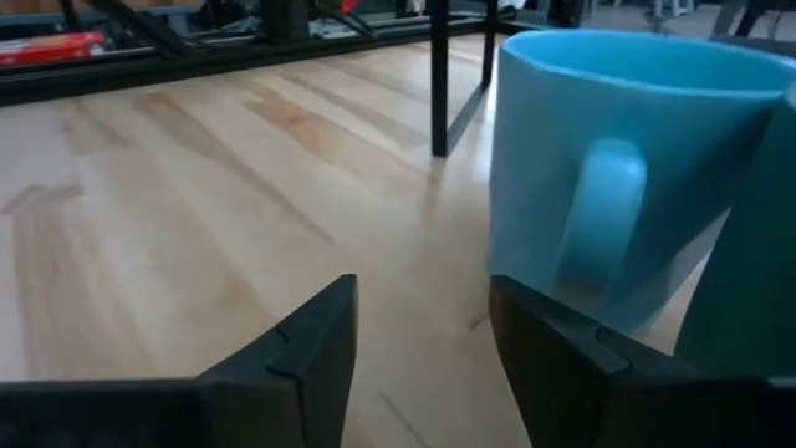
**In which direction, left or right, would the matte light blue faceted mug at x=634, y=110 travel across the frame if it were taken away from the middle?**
right

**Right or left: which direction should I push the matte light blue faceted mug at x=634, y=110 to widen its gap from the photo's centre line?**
right

